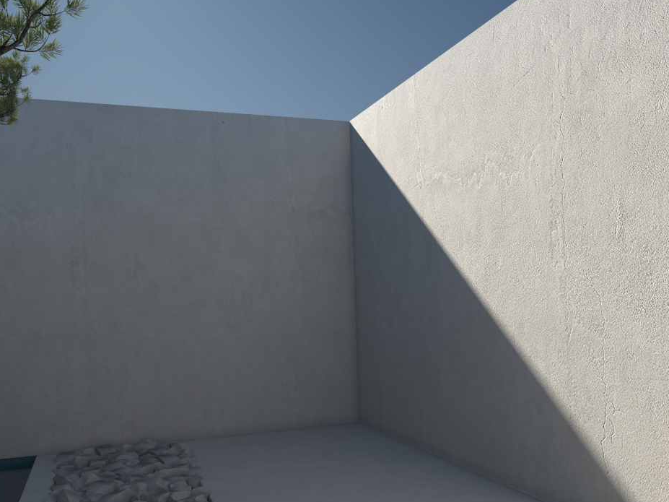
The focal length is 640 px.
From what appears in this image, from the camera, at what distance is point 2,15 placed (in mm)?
1436

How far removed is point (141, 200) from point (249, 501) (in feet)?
9.02

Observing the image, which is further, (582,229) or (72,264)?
(72,264)

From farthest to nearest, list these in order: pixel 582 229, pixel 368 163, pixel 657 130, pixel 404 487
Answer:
pixel 368 163
pixel 404 487
pixel 582 229
pixel 657 130

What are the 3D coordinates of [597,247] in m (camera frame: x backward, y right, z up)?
(-3.06, 1.25, 0.02)

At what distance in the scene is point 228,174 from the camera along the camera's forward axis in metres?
5.52

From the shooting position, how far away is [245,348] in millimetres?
5441

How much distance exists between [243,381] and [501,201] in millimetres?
2780

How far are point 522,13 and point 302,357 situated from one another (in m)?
3.27

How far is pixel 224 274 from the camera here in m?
5.44

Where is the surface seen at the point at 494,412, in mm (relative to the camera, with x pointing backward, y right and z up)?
(-3803, 969, -972)

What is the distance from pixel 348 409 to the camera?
5.73m

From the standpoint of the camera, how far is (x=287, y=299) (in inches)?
221

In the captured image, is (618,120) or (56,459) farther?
(56,459)

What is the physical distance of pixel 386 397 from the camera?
521cm

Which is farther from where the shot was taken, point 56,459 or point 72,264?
point 72,264

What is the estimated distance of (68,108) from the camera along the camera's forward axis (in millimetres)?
5115

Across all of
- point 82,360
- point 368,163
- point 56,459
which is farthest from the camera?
point 368,163

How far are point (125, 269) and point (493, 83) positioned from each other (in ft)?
10.3

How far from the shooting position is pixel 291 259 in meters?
5.66

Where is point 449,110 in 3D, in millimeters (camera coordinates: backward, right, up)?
(-4325, 763, 926)

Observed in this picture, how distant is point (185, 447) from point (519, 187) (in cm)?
309

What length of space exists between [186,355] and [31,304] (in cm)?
126
